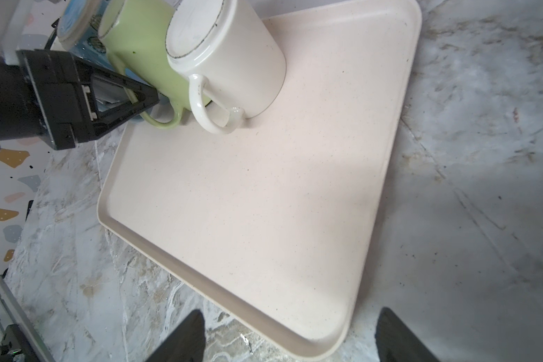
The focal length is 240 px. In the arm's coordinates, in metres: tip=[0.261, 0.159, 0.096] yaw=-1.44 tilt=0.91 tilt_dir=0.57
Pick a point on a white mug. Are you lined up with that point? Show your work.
White mug: pixel (222, 50)
Going straight down, the gripper lands at: (346, 303)
Error right in the image ~ -0.063 m
Error up in the image ~ 0.169 m
Image right, in the arm's axes = (cos(yaw), sin(yaw)) = (cos(-1.44), sin(-1.44)) = (0.130, -0.991)
Image up, in the arm's axes = (-sin(yaw), cos(yaw)) = (0.991, 0.130)
Move = error right * image right + error up * image up = -0.063 * (0.130, -0.991) + 0.169 * (0.991, 0.130) = (0.159, 0.084) m
Target = tip + move = (0.261, 0.159) + (0.159, 0.084) = (0.420, 0.243) m
Length of the move = sqrt(0.159**2 + 0.084**2) = 0.180 m
Lined up (within 0.02 m)? 0.180 >= 0.02, so no
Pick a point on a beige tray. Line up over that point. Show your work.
Beige tray: pixel (250, 209)
Going straight down, the gripper lands at: (346, 303)
Error right in the image ~ -0.086 m
Error up in the image ~ 0.071 m
Image right, in the arm's axes = (cos(yaw), sin(yaw)) = (cos(-1.44), sin(-1.44)) = (0.130, -0.991)
Image up, in the arm's axes = (-sin(yaw), cos(yaw)) = (0.991, 0.130)
Move = error right * image right + error up * image up = -0.086 * (0.130, -0.991) + 0.071 * (0.991, 0.130) = (0.059, 0.094) m
Target = tip + move = (0.261, 0.159) + (0.059, 0.094) = (0.320, 0.253) m
Length of the move = sqrt(0.059**2 + 0.094**2) = 0.111 m
Lined up to begin with (within 0.02 m)? 0.111 >= 0.02, so no
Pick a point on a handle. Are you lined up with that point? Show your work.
Handle: pixel (196, 80)
Going straight down, the gripper lands at: (346, 303)
Error right in the image ~ -0.092 m
Error up in the image ~ 0.155 m
Image right, in the arm's axes = (cos(yaw), sin(yaw)) = (cos(-1.44), sin(-1.44)) = (0.130, -0.991)
Image up, in the arm's axes = (-sin(yaw), cos(yaw)) = (0.991, 0.130)
Move = error right * image right + error up * image up = -0.092 * (0.130, -0.991) + 0.155 * (0.991, 0.130) = (0.142, 0.111) m
Target = tip + move = (0.261, 0.159) + (0.142, 0.111) = (0.403, 0.270) m
Length of the move = sqrt(0.142**2 + 0.111**2) = 0.180 m
Lined up (within 0.02 m)? 0.180 >= 0.02, so no
